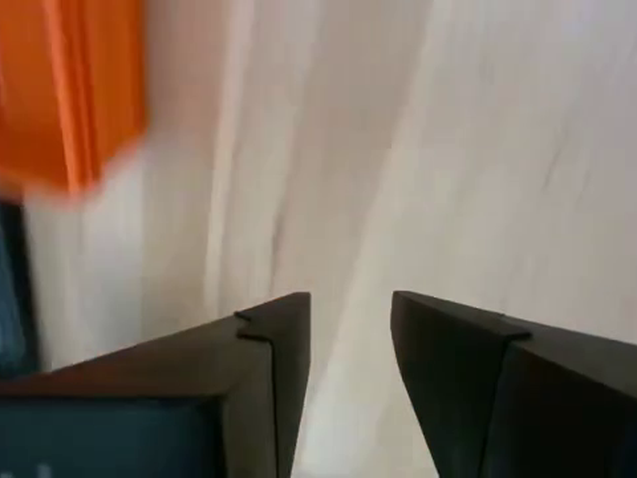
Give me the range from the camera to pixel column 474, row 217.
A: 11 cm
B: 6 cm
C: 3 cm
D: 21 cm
D
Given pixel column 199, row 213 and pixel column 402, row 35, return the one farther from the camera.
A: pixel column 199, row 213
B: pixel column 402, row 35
A
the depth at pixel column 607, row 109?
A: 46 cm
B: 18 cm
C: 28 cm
B
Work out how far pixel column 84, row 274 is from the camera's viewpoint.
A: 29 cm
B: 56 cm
A
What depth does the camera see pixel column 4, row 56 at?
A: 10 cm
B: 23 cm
B
